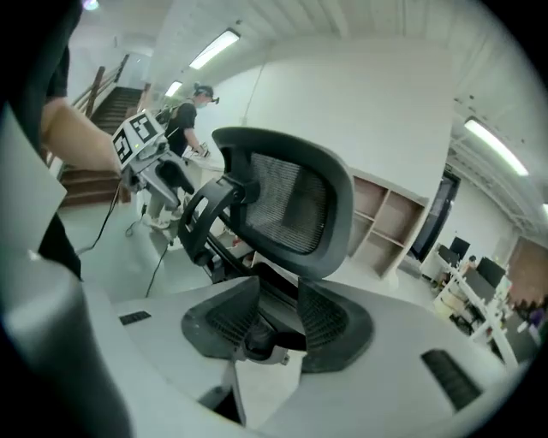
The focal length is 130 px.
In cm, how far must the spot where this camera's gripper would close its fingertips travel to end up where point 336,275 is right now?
74.6

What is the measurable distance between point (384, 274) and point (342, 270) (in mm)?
352

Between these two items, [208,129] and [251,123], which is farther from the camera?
[208,129]

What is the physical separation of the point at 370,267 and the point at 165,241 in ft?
6.287

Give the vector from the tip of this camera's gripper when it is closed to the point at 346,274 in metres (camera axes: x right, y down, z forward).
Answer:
(0.446, 0.310, 0.602)

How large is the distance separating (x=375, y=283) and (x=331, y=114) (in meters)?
1.296

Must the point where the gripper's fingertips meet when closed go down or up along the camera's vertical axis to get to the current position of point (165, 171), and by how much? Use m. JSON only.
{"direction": "up", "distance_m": 0.160}

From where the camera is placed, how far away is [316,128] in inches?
37.04

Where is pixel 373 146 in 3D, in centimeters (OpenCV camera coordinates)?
(69.2, -49.1, 72.1)

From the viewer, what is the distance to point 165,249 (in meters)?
1.035

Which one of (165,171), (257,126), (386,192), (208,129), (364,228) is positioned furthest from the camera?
(208,129)

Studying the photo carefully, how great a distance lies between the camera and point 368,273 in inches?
29.69

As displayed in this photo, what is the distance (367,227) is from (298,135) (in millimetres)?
954

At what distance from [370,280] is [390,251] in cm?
26.0

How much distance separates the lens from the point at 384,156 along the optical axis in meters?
0.693

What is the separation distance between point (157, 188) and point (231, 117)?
6.429ft

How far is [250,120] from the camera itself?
1347 mm

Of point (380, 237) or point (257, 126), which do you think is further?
point (257, 126)

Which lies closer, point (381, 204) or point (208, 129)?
point (381, 204)

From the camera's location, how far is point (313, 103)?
90.6 centimetres

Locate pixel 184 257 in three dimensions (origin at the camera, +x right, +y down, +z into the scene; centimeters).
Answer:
(-86.2, 39.7, 104.5)

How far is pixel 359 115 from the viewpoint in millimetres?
728

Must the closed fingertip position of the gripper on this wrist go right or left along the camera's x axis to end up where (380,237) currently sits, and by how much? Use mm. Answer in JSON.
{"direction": "right", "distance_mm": 744}

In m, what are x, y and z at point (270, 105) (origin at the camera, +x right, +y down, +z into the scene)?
(-0.061, -1.211, 1.164)

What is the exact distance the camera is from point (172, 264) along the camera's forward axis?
0.925 meters

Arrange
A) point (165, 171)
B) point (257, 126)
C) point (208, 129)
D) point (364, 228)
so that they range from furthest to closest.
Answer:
point (208, 129) > point (257, 126) > point (364, 228) > point (165, 171)

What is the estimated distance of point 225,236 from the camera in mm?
1463
